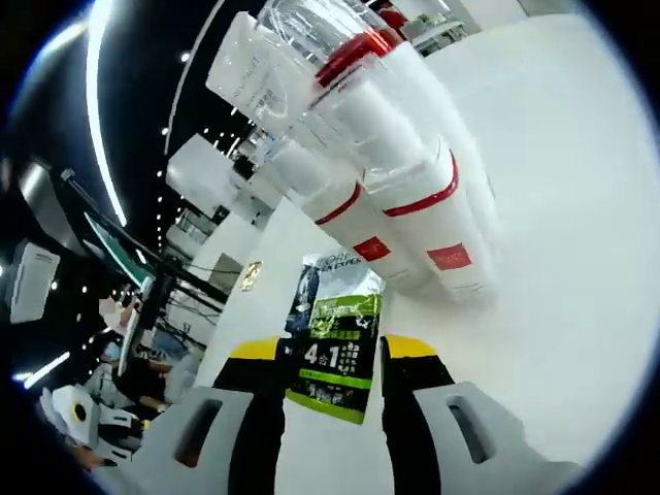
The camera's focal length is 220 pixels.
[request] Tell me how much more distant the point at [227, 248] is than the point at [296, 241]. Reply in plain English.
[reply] I'd say 1.46 m.
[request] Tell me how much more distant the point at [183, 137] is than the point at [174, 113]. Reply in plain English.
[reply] I'd say 0.92 m.
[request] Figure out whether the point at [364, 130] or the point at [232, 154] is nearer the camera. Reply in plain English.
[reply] The point at [364, 130], I think.
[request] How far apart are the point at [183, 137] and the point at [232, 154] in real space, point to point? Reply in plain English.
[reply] Approximately 1.56 m.
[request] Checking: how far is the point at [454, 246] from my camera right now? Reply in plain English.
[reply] The point at [454, 246] sits about 0.07 m away.
